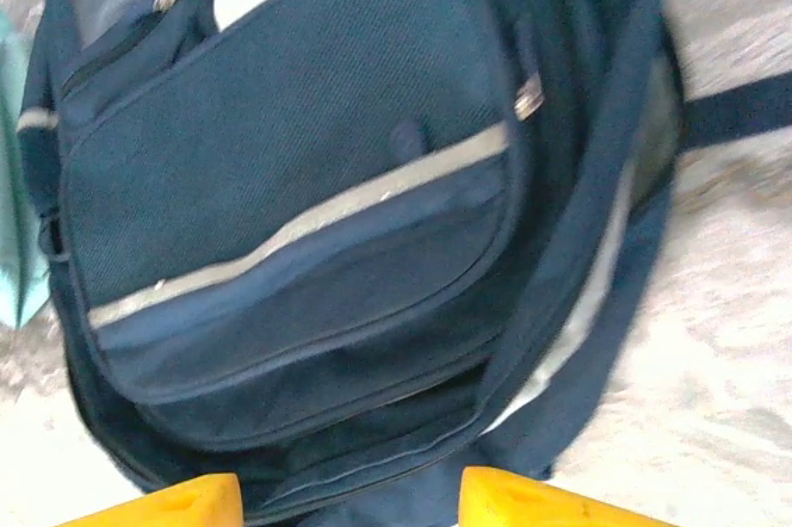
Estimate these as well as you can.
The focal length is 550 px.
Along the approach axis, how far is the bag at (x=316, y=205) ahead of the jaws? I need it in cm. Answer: The bag at (x=316, y=205): 15.5 cm.
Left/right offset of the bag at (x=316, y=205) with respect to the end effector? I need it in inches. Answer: Roughly 0.5 in left.
